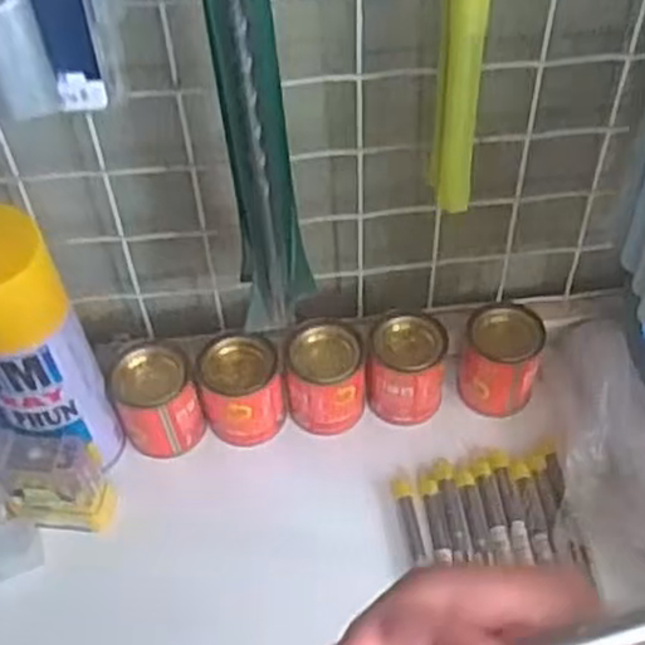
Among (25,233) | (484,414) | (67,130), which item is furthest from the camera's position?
(484,414)

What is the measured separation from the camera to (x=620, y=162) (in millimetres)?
591

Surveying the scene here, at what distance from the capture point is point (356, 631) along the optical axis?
0.270m

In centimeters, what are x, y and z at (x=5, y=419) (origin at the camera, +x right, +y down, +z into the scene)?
(-20.2, 6.4, 58.5)

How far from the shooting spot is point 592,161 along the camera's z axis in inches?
23.87

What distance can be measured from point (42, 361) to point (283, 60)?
0.221 metres

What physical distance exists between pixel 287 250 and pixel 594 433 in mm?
248

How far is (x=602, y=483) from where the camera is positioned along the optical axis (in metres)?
0.582

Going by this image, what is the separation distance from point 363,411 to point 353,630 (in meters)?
0.387

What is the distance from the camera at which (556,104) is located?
1.938ft

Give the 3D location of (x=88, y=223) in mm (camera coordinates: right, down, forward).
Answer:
(-153, -63, 610)

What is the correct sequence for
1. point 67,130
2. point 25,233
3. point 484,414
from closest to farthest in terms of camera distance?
point 25,233
point 67,130
point 484,414

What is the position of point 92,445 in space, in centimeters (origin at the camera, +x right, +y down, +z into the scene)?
(-15.1, 8.3, 59.6)

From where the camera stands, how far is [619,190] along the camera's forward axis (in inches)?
23.39

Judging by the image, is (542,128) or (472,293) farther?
(472,293)

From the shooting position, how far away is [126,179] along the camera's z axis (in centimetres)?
56.9

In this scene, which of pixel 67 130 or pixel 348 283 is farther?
pixel 348 283

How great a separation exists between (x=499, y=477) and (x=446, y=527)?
0.056 m

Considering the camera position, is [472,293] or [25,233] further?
[472,293]

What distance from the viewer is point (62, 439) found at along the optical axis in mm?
562

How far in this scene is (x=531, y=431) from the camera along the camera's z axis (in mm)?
640

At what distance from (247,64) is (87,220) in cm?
21.2

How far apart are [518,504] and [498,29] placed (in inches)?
12.04
